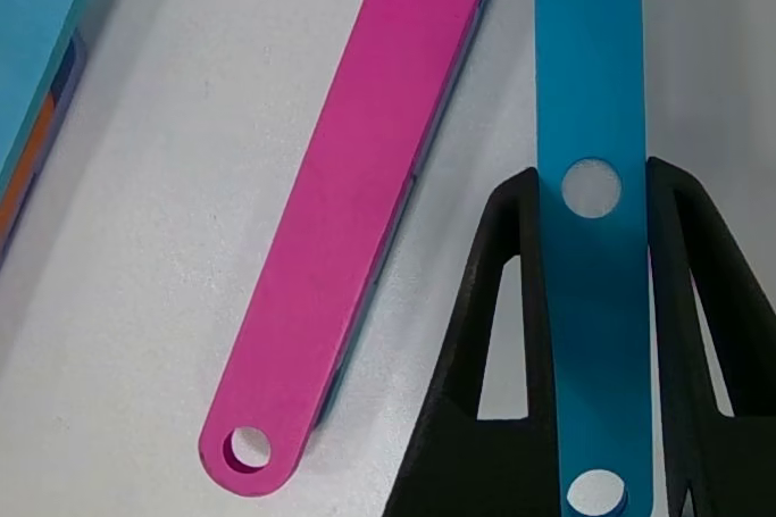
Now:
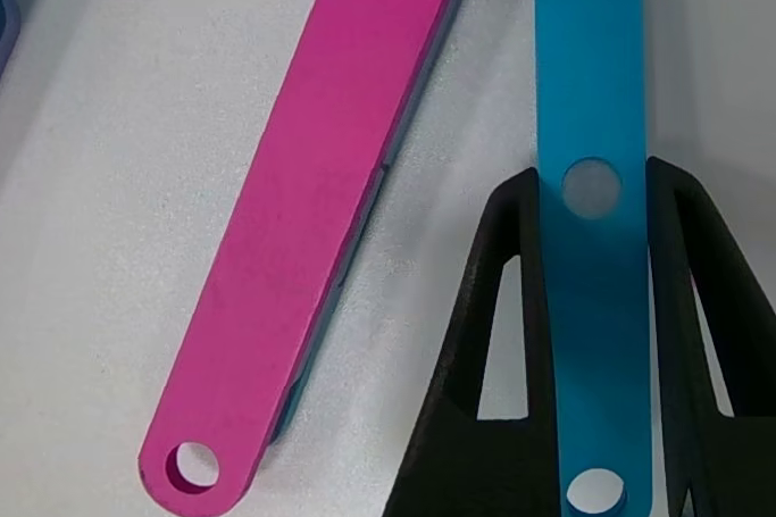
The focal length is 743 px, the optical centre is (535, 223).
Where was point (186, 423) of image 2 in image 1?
[240, 410]
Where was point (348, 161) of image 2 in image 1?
[382, 173]
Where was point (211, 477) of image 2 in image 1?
[262, 459]
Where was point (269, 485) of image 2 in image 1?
[313, 467]
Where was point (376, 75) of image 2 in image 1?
[406, 96]
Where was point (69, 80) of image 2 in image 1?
[130, 106]
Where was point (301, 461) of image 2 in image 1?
[341, 446]
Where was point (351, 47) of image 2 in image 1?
[384, 72]
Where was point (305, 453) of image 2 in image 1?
[344, 438]
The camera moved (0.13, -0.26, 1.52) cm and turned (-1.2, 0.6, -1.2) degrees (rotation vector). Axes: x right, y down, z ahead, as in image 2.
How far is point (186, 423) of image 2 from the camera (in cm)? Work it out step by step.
Match in image 1: (240, 410)
Lens distortion: small
Corrected for the turn = (240, 410) rotated by (1.2, -0.6, 1.2) degrees = (229, 388)
Disparity in x = 229 - 186 = 43 px
Pixels from centre = 229 - 535 = -306 px
Depth = (focal length × move right - pixels from centre × move ahead) / disparity = (743 × 0.13 - (-306) × 1.52) / 43 = (96.59 - (-465.12)) / 43 = 561.71 / 43 = 13.1 cm
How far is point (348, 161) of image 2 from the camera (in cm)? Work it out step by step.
Match in image 1: (382, 173)
Lens distortion: small
Corrected for the turn = (382, 173) rotated by (1.2, -0.6, 1.2) degrees = (375, 154)
Disparity in x = 375 - 348 = 27 px
Pixels from centre = 375 - 535 = -160 px
Depth = (focal length × move right - pixels from centre × move ahead) / disparity = (743 × 0.13 - (-160) × 1.52) / 27 = (96.59 - (-243.2)) / 27 = 339.79 / 27 = 12.6 cm
